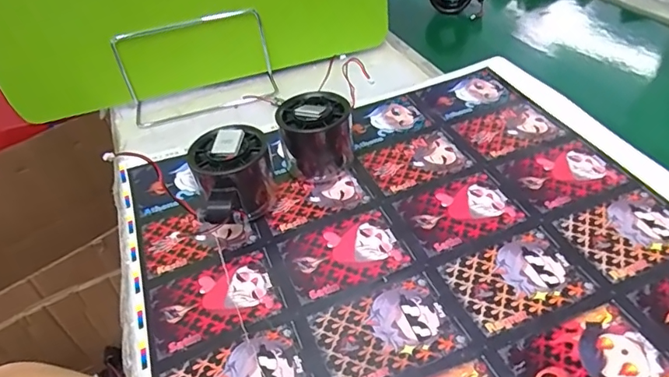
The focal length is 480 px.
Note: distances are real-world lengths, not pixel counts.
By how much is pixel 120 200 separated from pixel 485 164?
0.302 meters

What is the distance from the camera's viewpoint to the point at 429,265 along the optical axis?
32.2cm

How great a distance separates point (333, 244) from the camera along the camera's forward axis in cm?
34.1

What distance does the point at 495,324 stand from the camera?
11.26 inches

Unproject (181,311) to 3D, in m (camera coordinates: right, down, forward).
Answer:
(-0.098, 0.079, 0.311)

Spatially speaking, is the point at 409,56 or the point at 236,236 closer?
the point at 236,236

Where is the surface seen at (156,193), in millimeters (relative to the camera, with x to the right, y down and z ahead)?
(-149, 4, 405)

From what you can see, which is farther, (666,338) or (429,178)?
(429,178)

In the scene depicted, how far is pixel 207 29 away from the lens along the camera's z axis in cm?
49.5

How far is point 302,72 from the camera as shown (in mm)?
538

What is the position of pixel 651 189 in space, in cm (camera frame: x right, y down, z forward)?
(23.2, 0.1, 35.4)

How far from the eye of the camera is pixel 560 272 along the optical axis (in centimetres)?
30.9

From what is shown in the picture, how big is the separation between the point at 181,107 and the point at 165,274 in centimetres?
21.9

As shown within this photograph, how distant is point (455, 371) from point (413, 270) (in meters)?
0.074

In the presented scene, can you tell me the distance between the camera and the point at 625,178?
14.32 inches

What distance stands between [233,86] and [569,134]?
333mm

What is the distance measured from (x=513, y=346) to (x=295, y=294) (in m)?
0.134

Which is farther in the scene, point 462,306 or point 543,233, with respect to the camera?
point 543,233

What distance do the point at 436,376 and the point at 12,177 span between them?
3.099 feet

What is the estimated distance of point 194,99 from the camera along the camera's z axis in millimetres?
514

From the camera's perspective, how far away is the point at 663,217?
1.096 ft

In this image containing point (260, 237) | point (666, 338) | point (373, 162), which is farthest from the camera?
point (373, 162)

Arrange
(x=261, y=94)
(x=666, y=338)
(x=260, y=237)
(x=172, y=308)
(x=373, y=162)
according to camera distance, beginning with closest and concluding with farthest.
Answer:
(x=666, y=338), (x=172, y=308), (x=260, y=237), (x=373, y=162), (x=261, y=94)
